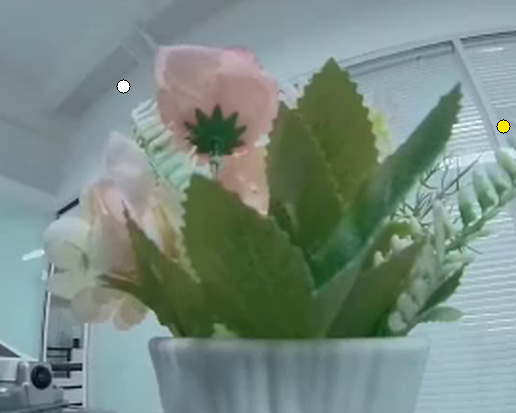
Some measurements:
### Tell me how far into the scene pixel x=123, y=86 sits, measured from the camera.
Its depth is about 8.5 feet.

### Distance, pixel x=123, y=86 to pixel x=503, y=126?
It's about 9.3 feet.

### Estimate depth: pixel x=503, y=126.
Maybe 2.7 feet.

